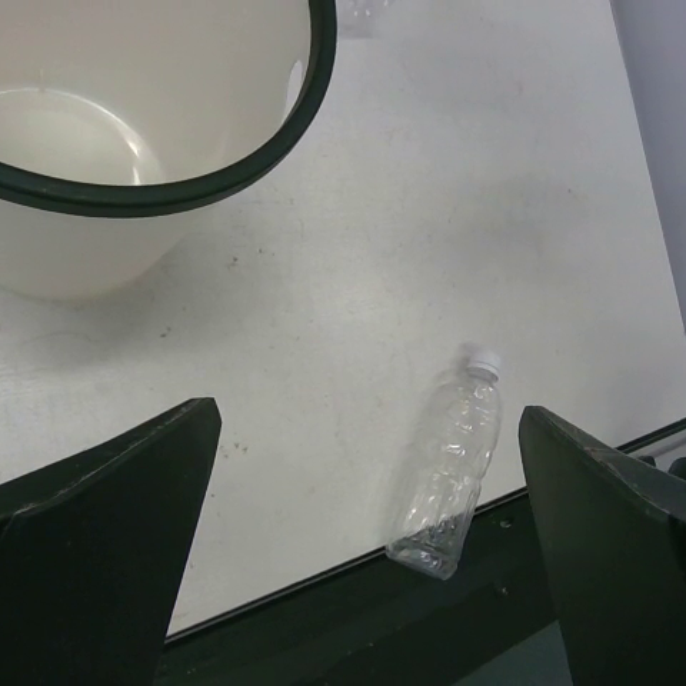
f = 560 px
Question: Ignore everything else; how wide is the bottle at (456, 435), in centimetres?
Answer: 6.9 cm

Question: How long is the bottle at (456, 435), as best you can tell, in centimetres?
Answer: 20.7 cm

